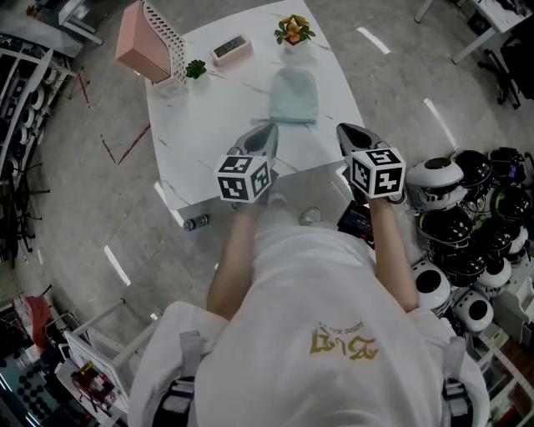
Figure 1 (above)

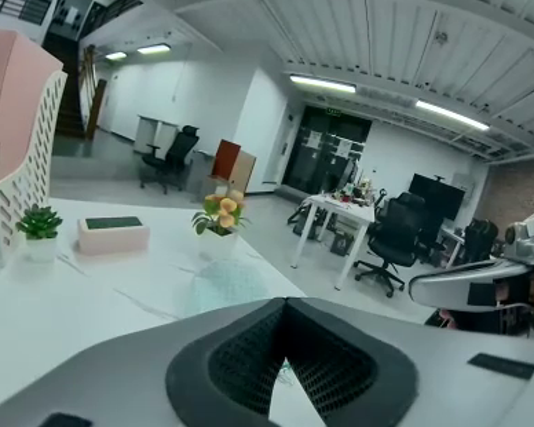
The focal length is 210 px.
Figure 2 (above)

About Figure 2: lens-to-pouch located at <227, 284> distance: 0.3 meters.
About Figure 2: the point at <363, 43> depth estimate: 2.1 meters.
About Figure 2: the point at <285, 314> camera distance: 0.1 meters.
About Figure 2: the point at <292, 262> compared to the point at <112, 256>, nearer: The point at <112, 256>.
